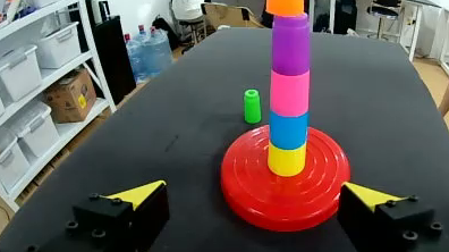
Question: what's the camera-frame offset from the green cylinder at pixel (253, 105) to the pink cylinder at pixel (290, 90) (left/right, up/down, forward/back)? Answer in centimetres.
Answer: 3.4 centimeters right, 1.9 centimeters up, 17.4 centimeters back

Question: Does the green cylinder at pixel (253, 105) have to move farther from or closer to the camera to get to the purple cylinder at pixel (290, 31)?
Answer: closer

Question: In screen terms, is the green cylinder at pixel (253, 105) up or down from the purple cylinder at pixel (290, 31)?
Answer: down

